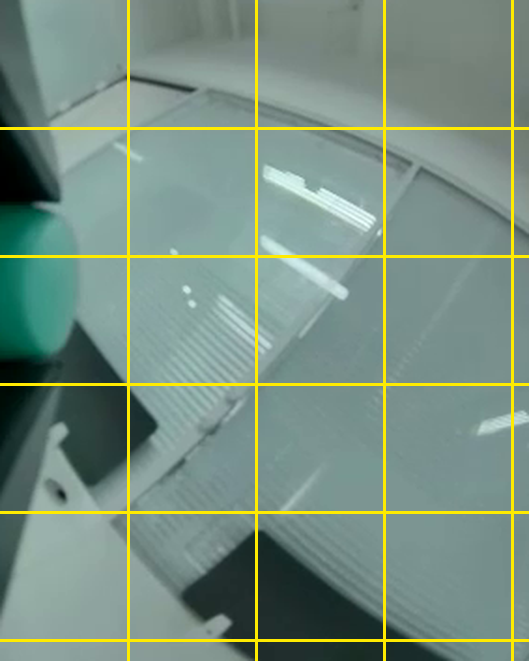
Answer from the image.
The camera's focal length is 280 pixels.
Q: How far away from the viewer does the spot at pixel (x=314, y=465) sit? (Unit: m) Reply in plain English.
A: I'd estimate 0.663 m.
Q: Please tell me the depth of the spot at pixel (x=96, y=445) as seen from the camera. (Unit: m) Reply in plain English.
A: 0.586 m from the camera.
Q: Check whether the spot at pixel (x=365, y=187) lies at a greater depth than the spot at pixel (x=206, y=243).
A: yes
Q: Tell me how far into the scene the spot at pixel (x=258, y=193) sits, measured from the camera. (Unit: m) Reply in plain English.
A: Its depth is about 0.980 m.
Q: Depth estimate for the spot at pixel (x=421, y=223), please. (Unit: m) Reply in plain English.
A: It's about 0.965 m away.
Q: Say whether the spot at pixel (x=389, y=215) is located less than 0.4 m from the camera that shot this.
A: no
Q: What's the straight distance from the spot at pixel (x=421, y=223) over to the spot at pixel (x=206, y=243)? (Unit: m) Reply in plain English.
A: Estimated: 0.786 m.
